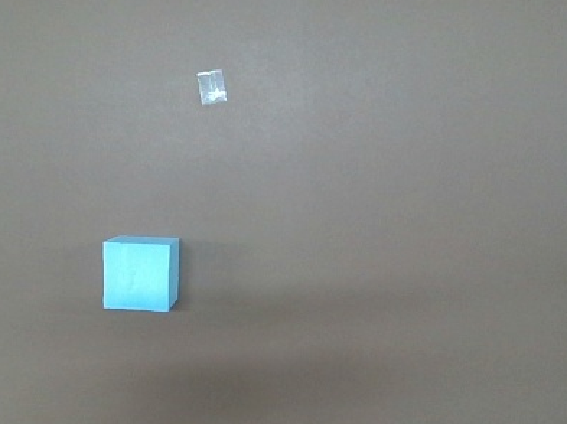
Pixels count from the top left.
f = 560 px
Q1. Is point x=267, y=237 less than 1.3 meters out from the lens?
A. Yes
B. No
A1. A.

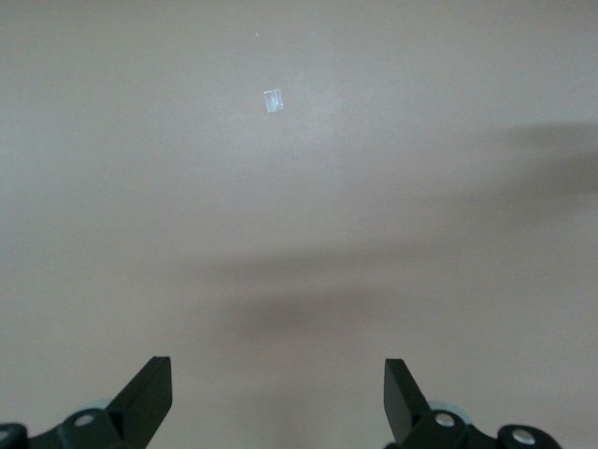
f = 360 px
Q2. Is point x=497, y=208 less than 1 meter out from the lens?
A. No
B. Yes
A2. B.

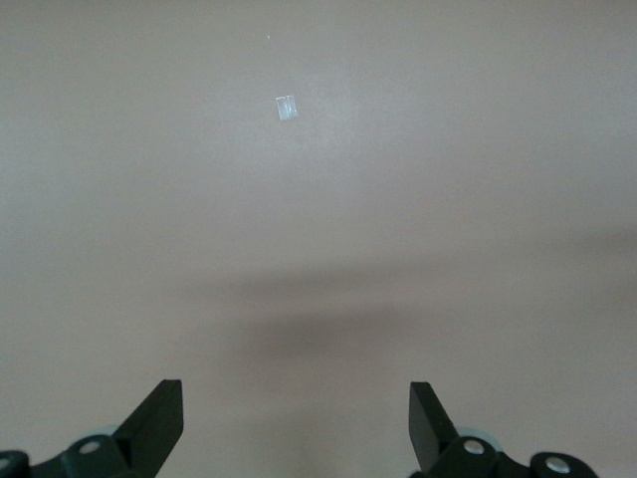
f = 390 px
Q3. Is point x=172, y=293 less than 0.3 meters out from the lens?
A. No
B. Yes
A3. A.

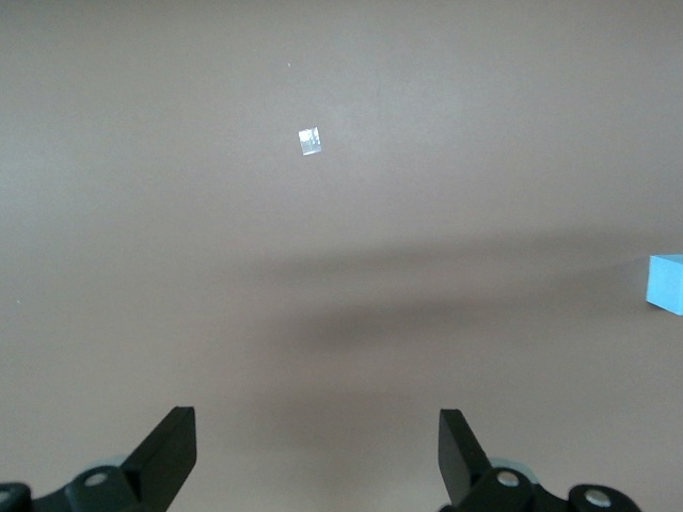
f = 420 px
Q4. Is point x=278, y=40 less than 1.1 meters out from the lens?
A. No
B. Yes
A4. B.

